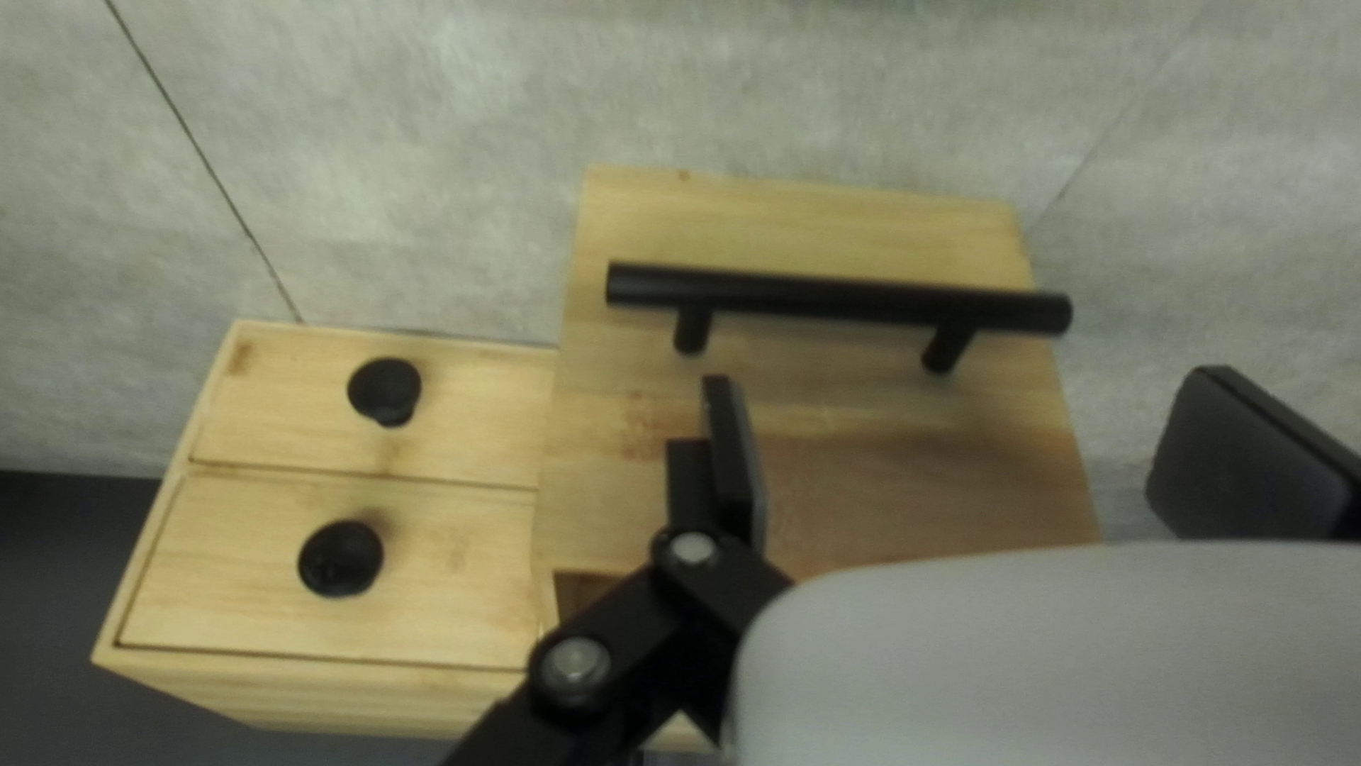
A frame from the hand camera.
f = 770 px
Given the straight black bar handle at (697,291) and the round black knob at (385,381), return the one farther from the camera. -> Of the pair the straight black bar handle at (697,291) and the round black knob at (385,381), the one farther out is the round black knob.
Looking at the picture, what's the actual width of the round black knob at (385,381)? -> The span of the round black knob at (385,381) from edge to edge is 30 mm.
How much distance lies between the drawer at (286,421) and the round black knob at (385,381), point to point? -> Taking depth into account, the drawer at (286,421) and the round black knob at (385,381) are 52 mm apart.
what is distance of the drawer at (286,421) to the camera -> Looking through the camera, the drawer at (286,421) is about 341 mm away.
